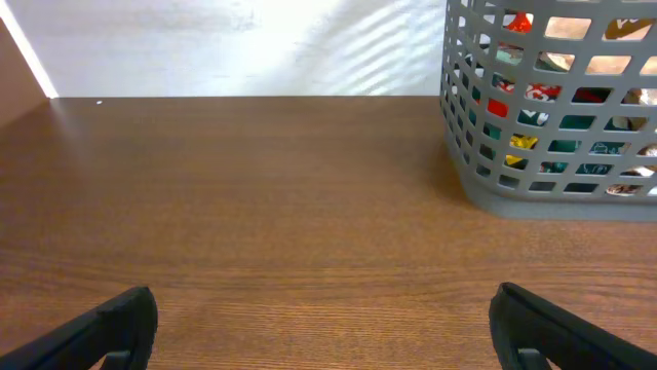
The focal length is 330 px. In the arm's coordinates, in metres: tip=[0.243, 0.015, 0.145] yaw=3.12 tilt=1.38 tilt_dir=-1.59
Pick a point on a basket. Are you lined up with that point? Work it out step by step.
Basket: pixel (548, 83)
Spot straight below the gripper: below the picture
Gap right in the picture ~ 0.161 m
Gap up in the picture ~ 0.184 m
Picture right, in the arm's axes = (cos(yaw), sin(yaw)) = (cos(3.12), sin(3.12)) = (-1.000, 0.022)
Picture up, in the arm's axes = (-sin(yaw), cos(yaw)) = (-0.022, -1.000)
Move = gap right * picture right + gap up * picture up = 0.161 * (-1.000, 0.022) + 0.184 * (-0.022, -1.000) = (-0.165, -0.180) m
Goal = tip + move = (0.243, 0.015) + (-0.165, -0.180) = (0.078, -0.165) m
Distance to move = sqrt((-0.165)**2 + (-0.180)**2) = 0.244 m
Lined up (within 0.02 m)? 0.244 >= 0.02, so no
